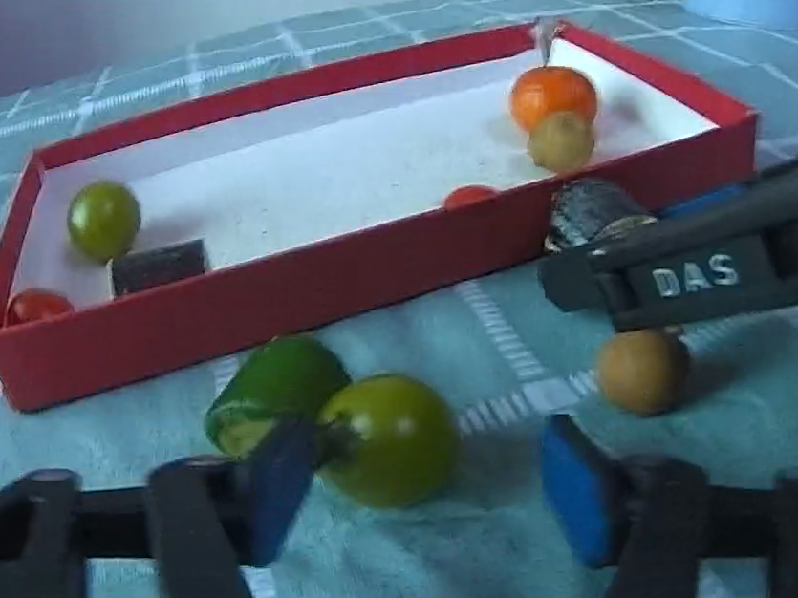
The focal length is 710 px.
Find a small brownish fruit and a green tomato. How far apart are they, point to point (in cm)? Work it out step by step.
Small brownish fruit: pixel (643, 369), depth: about 17.8 cm
Green tomato: pixel (394, 437), depth: about 15.6 cm
Gap in the image plane: about 6.4 cm
Depth gap = 17.8 - 15.6 = 2.2 cm
Straight-line distance = sqrt(gap in the image plane^2 + depth gap^2) = sqrt(6.4^2 + 2.2^2) = 6.8 cm
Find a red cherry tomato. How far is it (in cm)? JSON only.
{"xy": [38, 300], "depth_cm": 22.6}
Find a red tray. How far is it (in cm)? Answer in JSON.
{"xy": [314, 179], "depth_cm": 33.8}
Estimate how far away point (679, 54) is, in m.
0.469
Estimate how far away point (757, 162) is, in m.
0.313
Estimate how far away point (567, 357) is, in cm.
21.4
